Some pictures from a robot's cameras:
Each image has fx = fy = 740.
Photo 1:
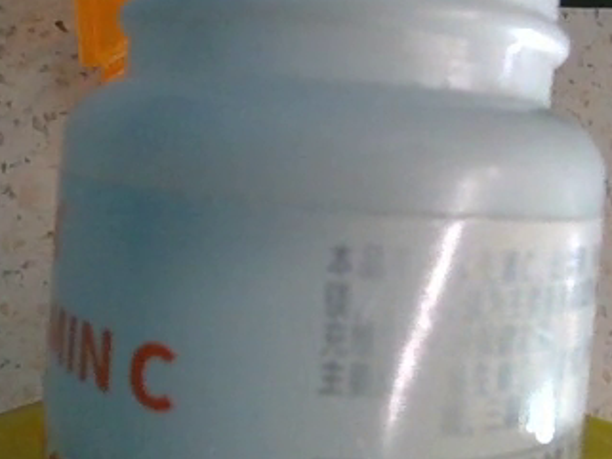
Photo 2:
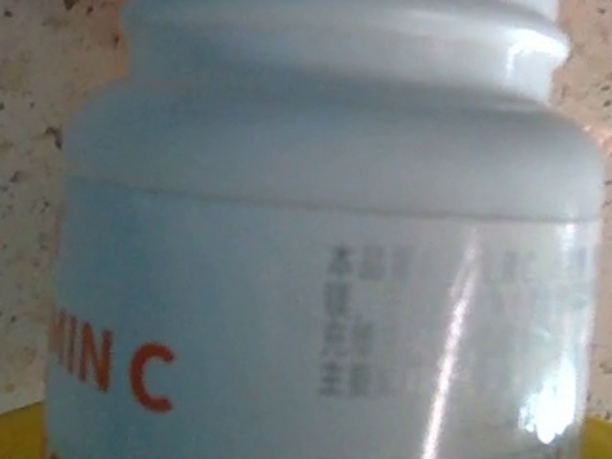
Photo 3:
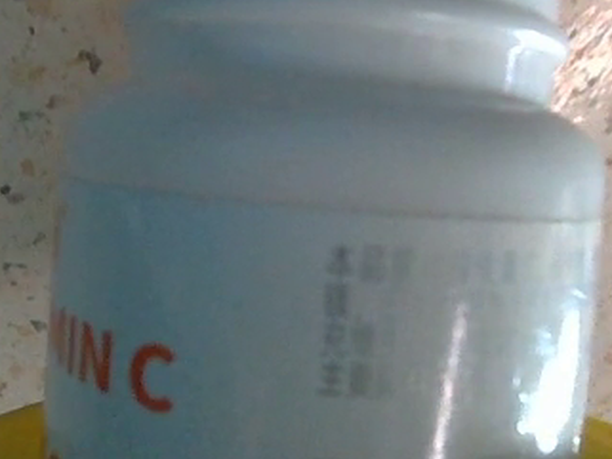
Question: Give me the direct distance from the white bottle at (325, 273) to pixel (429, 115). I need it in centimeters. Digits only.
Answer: 1.3

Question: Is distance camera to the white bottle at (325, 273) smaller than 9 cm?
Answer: Yes.

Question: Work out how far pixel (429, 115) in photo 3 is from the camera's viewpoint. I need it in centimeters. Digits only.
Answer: 5.0

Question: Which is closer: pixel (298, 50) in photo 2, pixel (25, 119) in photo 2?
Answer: pixel (298, 50) in photo 2

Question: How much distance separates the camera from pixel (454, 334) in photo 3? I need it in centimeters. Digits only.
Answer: 5.0

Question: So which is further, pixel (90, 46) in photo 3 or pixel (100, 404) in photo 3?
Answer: pixel (90, 46) in photo 3

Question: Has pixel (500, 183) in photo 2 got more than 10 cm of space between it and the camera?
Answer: No.

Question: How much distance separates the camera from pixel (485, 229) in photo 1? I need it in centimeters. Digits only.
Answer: 5.0

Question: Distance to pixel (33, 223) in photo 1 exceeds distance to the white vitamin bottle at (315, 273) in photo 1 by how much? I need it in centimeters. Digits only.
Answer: 12.2

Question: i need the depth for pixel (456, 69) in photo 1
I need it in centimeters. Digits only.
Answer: 5.2

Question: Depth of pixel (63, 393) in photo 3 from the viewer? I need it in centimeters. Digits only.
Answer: 5.8

